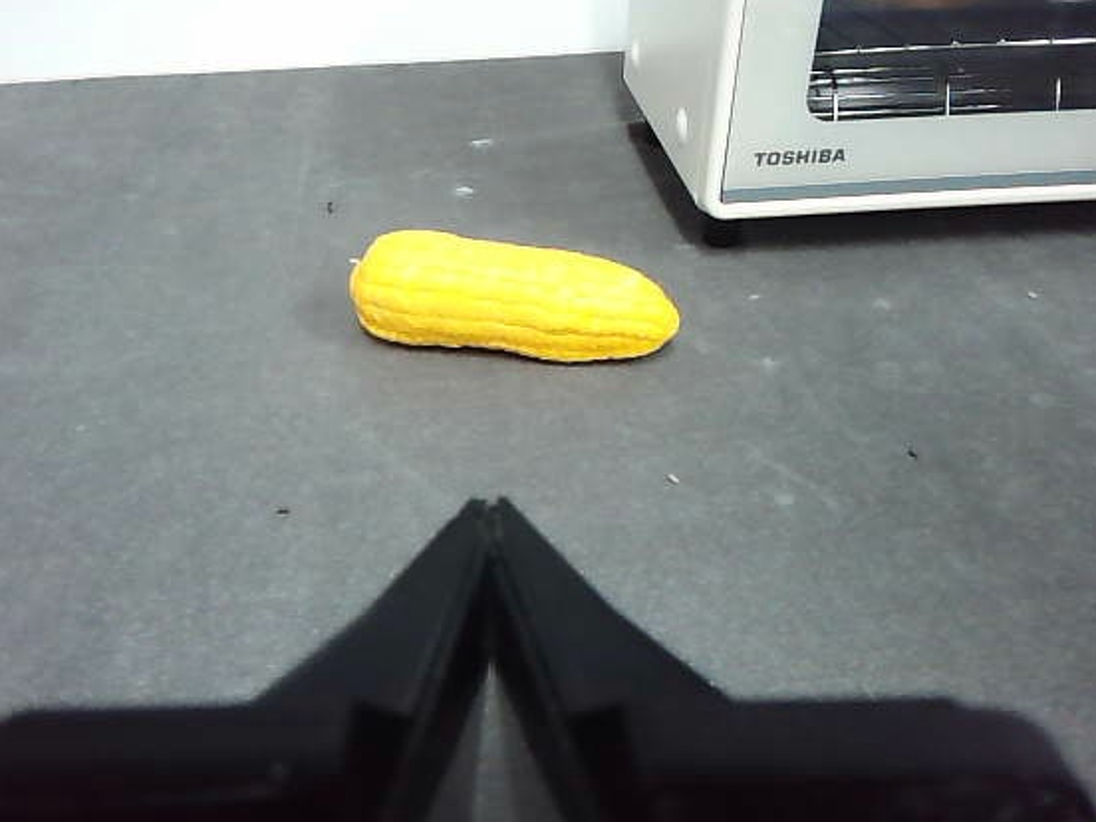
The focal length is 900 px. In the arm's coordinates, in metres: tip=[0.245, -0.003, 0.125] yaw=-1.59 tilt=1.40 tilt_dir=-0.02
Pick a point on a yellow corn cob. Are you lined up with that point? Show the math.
Yellow corn cob: at (513, 294)
Spot straight below the gripper: below the picture
Offset right in the picture ≈ 0.009 m
Offset up in the picture ≈ 0.223 m
Picture right, in the arm's axes = (cos(yaw), sin(yaw)) = (cos(-1.59), sin(-1.59)) = (-0.019, -1.000)
Picture up, in the arm's axes = (-sin(yaw), cos(yaw)) = (1.000, -0.019)
Move = offset right · picture right + offset up · picture up = 0.009 · (-0.019, -1.000) + 0.223 · (1.000, -0.019) = (0.223, -0.013) m
Goal = tip + move = (0.245, -0.003) + (0.223, -0.013) = (0.468, -0.016) m
Distance to move = √(0.223² + (-0.013)²) = 0.223 m
Lined up (within 0.02 m)? 0.223 ≥ 0.02, so no
